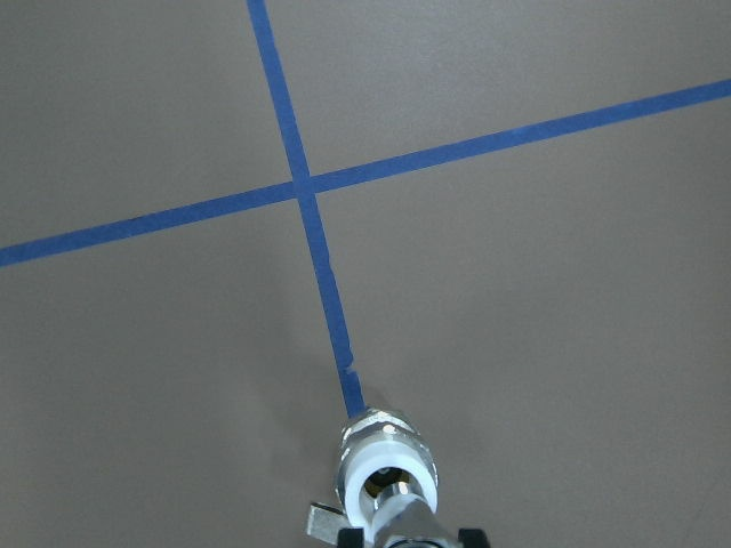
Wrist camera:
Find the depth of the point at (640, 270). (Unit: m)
0.296 meters

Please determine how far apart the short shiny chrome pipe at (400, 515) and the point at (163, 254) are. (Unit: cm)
18.9 centimeters

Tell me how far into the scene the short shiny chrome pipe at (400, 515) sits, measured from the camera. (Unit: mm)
176 millimeters

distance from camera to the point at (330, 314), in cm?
29.0 centimeters

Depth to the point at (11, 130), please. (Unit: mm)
290 millimeters

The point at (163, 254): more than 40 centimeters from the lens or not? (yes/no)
no

